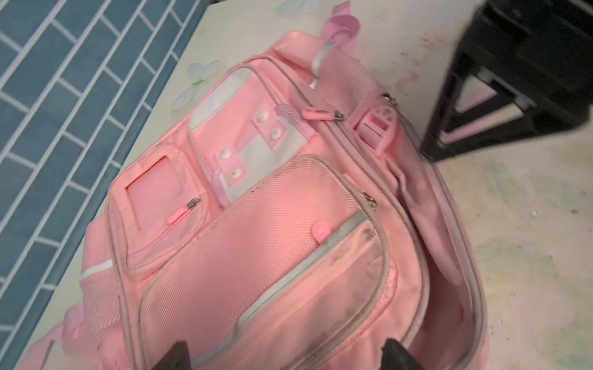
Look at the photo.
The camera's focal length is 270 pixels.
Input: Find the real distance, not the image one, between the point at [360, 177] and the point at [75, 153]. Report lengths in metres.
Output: 0.459 m
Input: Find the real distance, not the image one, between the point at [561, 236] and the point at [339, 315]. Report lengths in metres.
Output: 0.178 m
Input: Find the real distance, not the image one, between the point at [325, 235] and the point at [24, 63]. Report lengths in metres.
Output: 0.464 m
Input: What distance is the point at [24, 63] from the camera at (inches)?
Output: 13.9 in
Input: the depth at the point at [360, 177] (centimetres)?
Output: 21.0 cm
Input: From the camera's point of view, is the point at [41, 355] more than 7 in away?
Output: yes
